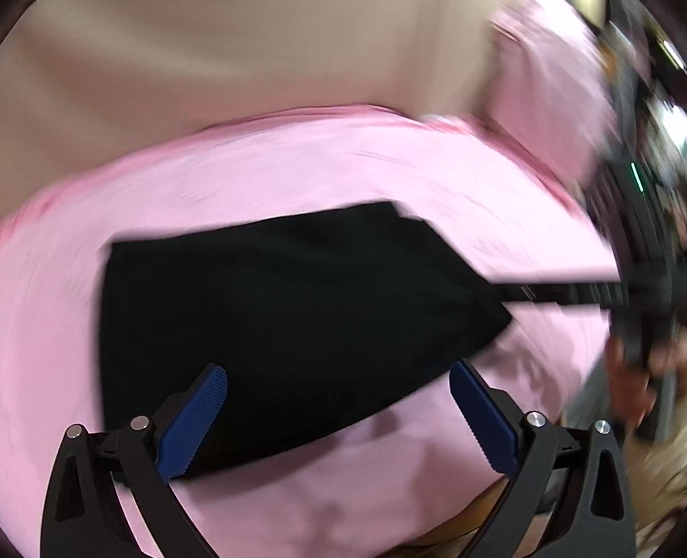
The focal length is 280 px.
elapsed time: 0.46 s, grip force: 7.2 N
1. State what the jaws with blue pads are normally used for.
They are used for gripping and holding objects.
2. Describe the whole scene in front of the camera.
A folded black cloth lies on a pink fabric-covered surface, with a beige backdrop behind it. Two gripper fingers with blue pads show at the bottom of the view. On the right, a hand is near a dark device, and a thin black bar reaches from there to the cloth.
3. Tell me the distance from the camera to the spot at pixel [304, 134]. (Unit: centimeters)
Close to 51.5 centimeters.
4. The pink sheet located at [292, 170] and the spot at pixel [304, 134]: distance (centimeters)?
About 15.2 centimeters, straight-line.
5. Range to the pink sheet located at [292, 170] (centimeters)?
Roughly 42.5 centimeters from the viewpoint.
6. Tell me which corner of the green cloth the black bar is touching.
The cloth is black; its right corner.
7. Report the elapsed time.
0.46 s
